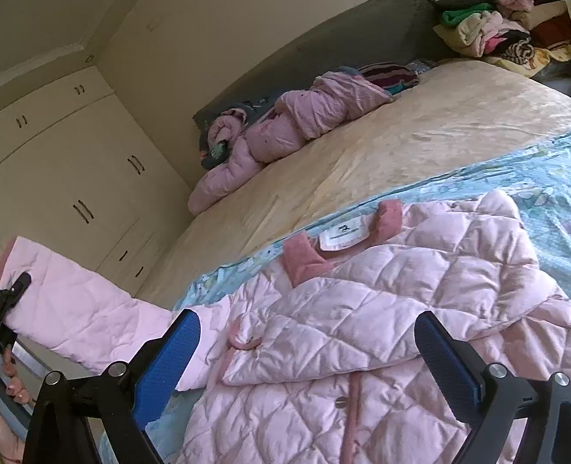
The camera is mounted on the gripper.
### Can you tell how far the cream bedspread near (396, 141) is from the camera?
28.4 inches

### distance from the spot at pixel (211, 185) to the spot at pixel (505, 156)?
57.2 inches

### I'd like the distance from the camera to the grey headboard near (310, 54).
62.3 inches

### what is distance of the spot at pixel (268, 380) to the camera
11.8 inches

### Okay, the pink quilted jacket near (396, 345) versus the spot at pixel (335, 32): which one's closer to the camera?
the pink quilted jacket near (396, 345)

